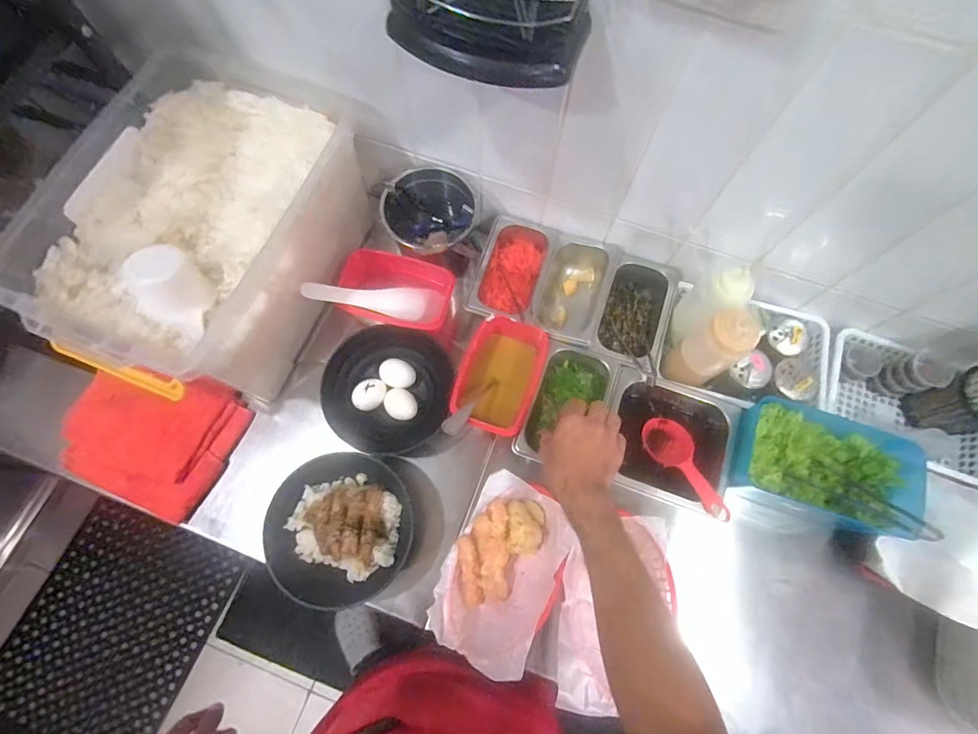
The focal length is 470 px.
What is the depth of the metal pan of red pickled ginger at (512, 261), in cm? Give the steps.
Edges: (527, 221), (498, 315)
Actual span ≈ 15.1 cm
Apparent span = √((527 − 498)² + (315 − 221)²) = 98 px
Distance = focal length × actual span ÷ apparent span = 470 × 15.1 ÷ 98 = 72.4 cm
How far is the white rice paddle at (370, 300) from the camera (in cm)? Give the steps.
Edges: (299, 291), (442, 304)
Actual span ≈ 20.6 cm
Apparent span = √((442 − 299)² + (304 − 291)²) = 144 px
Distance = focal length × actual span ÷ apparent span = 470 × 20.6 ÷ 144 = 67.2 cm
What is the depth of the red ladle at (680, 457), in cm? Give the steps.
Edges: (642, 428), (729, 514)
Actual span ≈ 16.6 cm
Apparent span = √((729 − 642)² + (514 − 428)²) = 122 px
Distance = focal length × actual span ÷ apparent span = 470 × 16.6 ÷ 122 = 64.0 cm
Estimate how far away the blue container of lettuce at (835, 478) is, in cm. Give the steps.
Edges: (730, 468), (943, 537)
Actual span ≈ 29.6 cm
Apparent span = √((943 − 730)² + (537 − 468)²) = 224 px
Distance = focal length × actual span ÷ apparent span = 470 × 29.6 ÷ 224 = 62.1 cm
